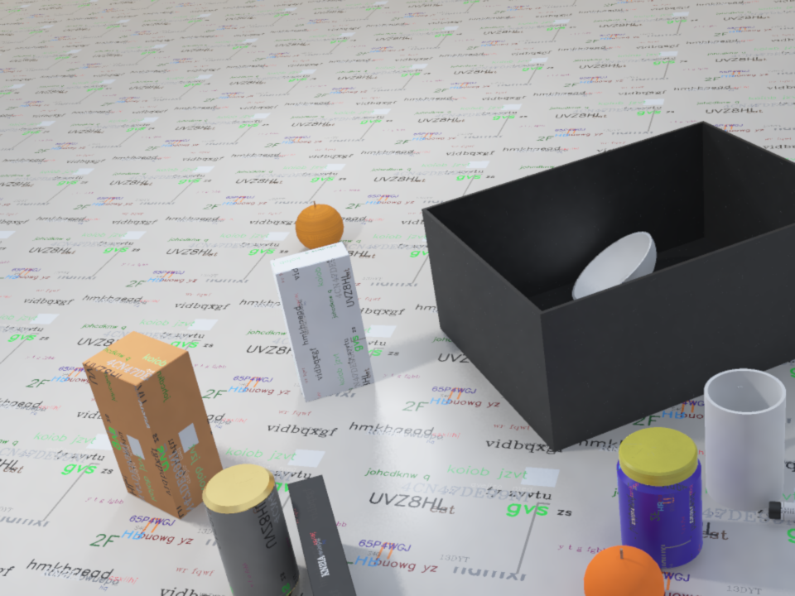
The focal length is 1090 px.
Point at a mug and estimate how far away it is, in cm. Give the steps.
Position in the image: (744, 439)
Edge pixels: (745, 369), (745, 511)
Size in pixels = 511 − 369 = 142 px
Real size ≈ 13.2 cm
Distance = focal length × real size ÷ size in pixels = 1090 × 13.2 ÷ 142 = 101.3 cm
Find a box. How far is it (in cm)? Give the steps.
Position in the image: (155, 421)
Edge pixels: (127, 334), (189, 510)
Size in pixels = √((189 − 127)² + (510 − 334)²) = 187 px
Real size ≈ 19.6 cm
Distance = focal length × real size ÷ size in pixels = 1090 × 19.6 ÷ 187 = 114.2 cm
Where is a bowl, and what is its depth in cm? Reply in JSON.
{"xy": [618, 265], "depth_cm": 140.8}
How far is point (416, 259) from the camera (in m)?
1.57
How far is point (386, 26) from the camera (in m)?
2.64
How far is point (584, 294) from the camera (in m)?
1.39
